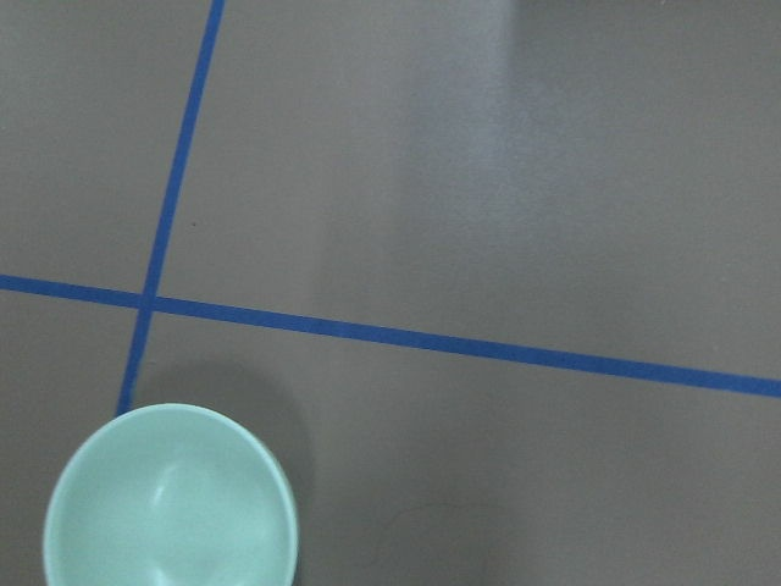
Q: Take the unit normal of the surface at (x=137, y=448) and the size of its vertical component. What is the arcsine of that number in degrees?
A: 29
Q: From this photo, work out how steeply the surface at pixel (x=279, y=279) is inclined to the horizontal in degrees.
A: 0
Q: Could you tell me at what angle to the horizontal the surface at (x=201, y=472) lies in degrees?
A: 7
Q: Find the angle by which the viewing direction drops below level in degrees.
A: 77
